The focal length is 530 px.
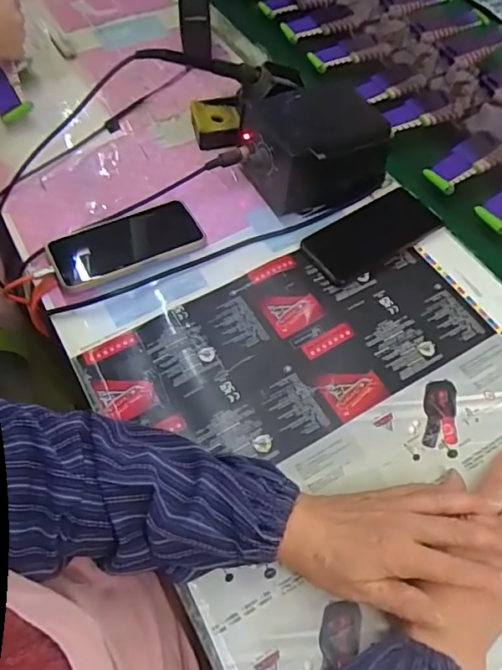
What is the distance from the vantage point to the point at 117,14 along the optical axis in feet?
2.69

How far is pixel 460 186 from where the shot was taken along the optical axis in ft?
2.06

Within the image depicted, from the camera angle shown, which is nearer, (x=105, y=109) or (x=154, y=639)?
(x=154, y=639)

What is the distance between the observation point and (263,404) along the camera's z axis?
0.50m

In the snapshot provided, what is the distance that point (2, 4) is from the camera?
656 millimetres

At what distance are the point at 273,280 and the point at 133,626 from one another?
0.35 m

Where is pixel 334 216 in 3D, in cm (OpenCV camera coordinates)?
(9.8, -13.9, 61.8)

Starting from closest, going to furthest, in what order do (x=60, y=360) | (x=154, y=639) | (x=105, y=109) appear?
1. (x=154, y=639)
2. (x=105, y=109)
3. (x=60, y=360)

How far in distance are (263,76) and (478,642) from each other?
0.61 metres

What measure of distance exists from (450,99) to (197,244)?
0.41m

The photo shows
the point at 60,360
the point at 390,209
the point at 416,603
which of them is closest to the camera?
the point at 416,603

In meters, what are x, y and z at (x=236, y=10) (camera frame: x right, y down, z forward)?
(-0.023, -0.508, 0.825)

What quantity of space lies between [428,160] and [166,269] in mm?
347

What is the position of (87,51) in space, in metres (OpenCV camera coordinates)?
(-0.236, -0.408, 0.758)

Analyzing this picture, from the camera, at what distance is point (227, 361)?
522 mm

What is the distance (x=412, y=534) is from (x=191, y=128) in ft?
1.82

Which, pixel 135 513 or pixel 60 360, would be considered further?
pixel 60 360

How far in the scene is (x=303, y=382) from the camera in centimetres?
51.1

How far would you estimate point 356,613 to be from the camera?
408 mm

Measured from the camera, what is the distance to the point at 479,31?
789mm

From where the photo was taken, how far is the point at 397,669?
0.35 meters

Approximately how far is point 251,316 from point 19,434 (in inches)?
10.01
